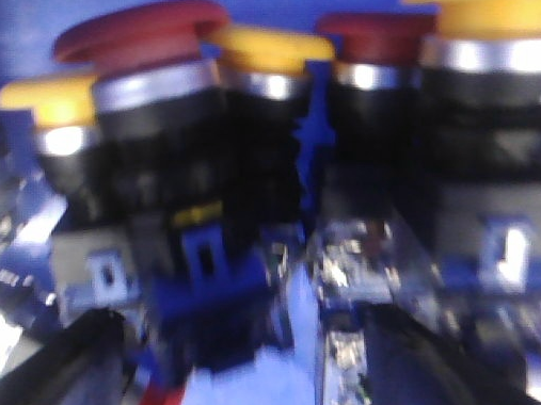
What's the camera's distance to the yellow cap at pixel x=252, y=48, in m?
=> About 0.128 meters
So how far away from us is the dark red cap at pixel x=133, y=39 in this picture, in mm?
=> About 104 millimeters
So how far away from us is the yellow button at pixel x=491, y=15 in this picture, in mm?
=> About 104 millimeters
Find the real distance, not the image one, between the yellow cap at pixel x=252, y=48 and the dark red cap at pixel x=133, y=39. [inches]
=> About 1.3 inches
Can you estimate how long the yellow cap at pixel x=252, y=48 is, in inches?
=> About 1.2 inches
